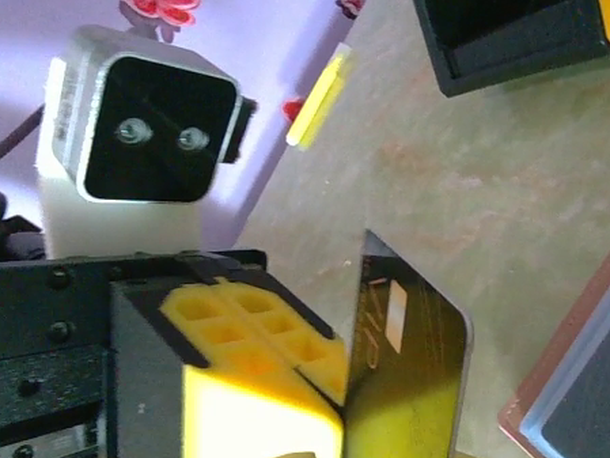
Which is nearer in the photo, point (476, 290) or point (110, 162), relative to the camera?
point (110, 162)

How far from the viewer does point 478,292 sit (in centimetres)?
26.1

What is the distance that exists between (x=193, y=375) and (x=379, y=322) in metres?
0.049

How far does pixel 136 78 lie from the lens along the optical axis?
144 millimetres

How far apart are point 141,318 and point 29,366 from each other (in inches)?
1.53

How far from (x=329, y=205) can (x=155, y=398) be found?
359mm

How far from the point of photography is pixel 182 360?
4.78 inches

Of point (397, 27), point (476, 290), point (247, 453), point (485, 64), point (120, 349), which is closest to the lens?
point (247, 453)

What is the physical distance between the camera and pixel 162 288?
151 millimetres

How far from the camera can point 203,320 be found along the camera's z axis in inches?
5.53

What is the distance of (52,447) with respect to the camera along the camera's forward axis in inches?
6.22

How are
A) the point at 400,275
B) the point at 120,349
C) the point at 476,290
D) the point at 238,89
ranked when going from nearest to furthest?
1. the point at 400,275
2. the point at 120,349
3. the point at 238,89
4. the point at 476,290

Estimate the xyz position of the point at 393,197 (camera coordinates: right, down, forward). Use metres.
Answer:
(0.065, -0.023, 0.386)

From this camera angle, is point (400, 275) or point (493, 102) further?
point (493, 102)

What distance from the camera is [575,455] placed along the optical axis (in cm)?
16.6

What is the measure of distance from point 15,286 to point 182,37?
64.5cm

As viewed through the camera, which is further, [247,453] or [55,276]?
[55,276]

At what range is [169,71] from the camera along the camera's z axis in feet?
0.489

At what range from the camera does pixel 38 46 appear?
674 mm

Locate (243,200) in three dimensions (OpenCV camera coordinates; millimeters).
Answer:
(-86, -40, 777)

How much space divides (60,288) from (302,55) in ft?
2.251

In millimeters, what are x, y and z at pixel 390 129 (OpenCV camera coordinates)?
(72, -82, 444)

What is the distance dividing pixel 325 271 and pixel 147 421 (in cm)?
29.5
